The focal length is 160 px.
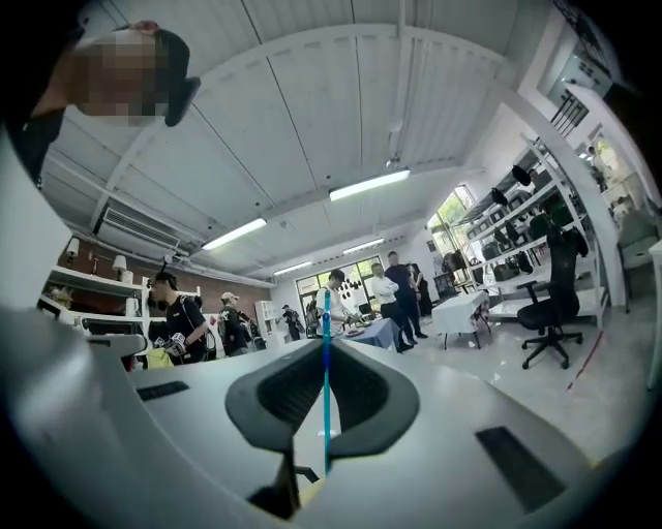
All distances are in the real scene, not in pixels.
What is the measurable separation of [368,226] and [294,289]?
10.710ft

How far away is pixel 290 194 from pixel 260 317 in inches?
160.18

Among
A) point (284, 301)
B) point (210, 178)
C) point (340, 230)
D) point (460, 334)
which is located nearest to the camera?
point (210, 178)

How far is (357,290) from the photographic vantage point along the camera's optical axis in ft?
17.397

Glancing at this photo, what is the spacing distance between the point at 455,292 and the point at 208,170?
7331 millimetres

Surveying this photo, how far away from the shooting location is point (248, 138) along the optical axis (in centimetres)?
129.3

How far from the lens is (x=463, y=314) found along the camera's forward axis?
160.2 cm

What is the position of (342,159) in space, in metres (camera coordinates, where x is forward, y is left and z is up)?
(1.908, -0.192, 1.411)

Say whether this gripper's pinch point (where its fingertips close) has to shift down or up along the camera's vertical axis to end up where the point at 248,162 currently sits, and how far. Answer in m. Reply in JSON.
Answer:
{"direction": "up", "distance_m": 1.253}

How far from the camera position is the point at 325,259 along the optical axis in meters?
5.174

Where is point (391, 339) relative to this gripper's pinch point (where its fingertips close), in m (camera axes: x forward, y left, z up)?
(1.533, -0.738, -0.851)

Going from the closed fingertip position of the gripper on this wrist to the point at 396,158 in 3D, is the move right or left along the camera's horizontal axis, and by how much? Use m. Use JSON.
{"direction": "right", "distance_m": 0.842}

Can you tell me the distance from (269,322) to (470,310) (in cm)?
545.9

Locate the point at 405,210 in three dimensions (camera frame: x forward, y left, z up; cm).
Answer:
(373.7, -202.4, 136.8)

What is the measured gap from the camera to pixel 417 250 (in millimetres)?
5281

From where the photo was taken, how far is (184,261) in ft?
8.132

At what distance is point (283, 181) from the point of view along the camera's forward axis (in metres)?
2.022

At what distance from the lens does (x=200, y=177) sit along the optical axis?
146.7 centimetres

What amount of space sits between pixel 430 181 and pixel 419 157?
899 mm

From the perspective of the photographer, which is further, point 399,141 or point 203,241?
point 203,241

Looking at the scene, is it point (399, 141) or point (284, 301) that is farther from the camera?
point (284, 301)

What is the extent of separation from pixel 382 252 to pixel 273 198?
13.721 ft

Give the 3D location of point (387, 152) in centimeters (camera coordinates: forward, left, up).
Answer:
(190.3, -84.5, 159.2)

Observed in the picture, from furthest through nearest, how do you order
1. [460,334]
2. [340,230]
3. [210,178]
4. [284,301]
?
[284,301], [340,230], [460,334], [210,178]

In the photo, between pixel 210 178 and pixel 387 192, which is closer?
pixel 210 178

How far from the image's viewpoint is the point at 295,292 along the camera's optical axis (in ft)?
17.510

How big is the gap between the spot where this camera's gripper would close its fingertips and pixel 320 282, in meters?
5.168
